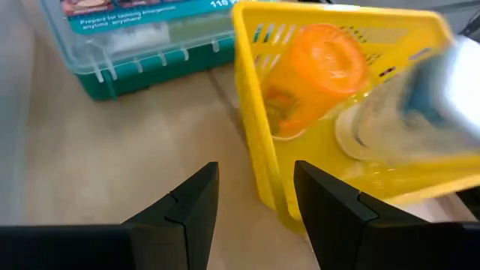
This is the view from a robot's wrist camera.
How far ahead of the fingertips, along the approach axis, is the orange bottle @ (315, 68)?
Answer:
2.5cm
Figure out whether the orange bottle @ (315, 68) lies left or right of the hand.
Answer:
right
